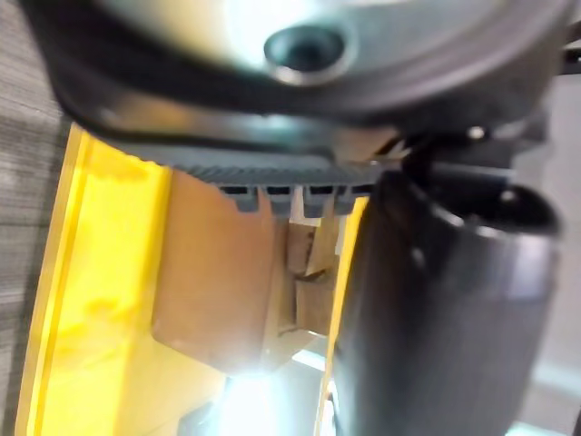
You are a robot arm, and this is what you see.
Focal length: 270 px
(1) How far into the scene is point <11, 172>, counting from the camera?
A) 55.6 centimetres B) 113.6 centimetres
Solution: A
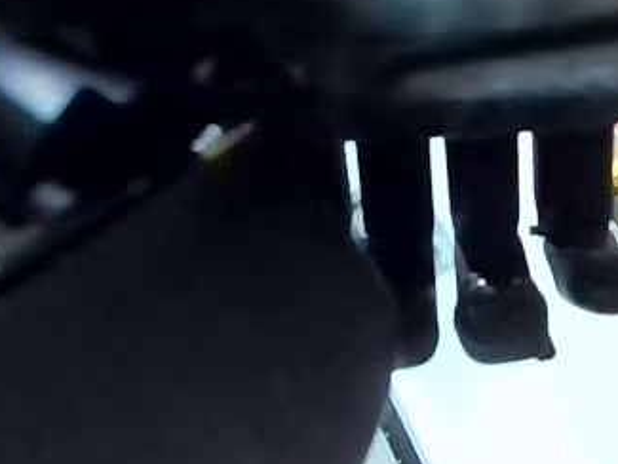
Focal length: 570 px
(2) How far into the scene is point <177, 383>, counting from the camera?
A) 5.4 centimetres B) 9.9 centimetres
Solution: A
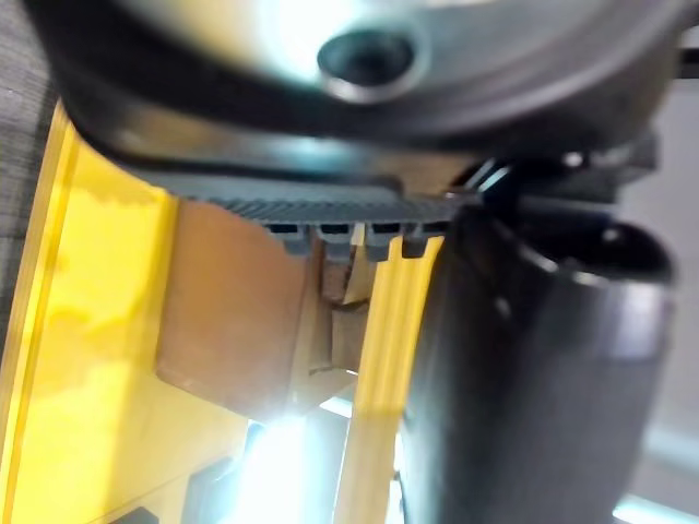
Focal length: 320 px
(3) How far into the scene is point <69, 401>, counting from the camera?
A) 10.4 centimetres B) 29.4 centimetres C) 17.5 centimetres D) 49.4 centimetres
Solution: D
